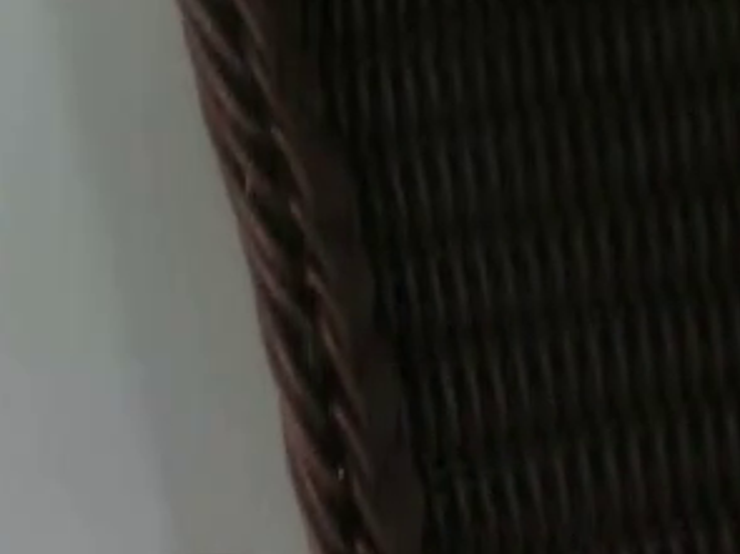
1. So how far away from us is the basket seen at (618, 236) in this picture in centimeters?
34.2
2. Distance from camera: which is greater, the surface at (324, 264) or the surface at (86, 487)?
surface at (86, 487)
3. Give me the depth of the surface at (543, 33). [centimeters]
35.1
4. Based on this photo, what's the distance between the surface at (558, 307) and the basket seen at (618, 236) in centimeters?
2.2
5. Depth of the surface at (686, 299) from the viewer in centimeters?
34.2
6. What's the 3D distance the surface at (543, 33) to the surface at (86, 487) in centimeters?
14.3
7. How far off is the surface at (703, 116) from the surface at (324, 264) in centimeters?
11.8
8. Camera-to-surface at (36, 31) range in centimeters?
33.8
